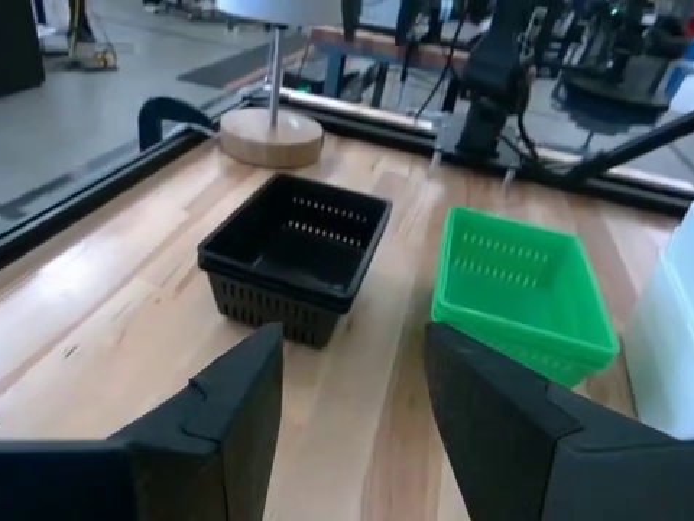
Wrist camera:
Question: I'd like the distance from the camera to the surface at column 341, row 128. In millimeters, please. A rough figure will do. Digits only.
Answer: 721

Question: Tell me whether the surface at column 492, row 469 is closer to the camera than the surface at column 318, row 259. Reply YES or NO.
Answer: YES

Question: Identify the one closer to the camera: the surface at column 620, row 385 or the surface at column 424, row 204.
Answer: surface at column 620, row 385

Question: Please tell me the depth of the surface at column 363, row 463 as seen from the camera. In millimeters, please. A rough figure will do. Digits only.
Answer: 274

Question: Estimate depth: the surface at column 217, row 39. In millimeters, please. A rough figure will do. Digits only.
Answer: 4483

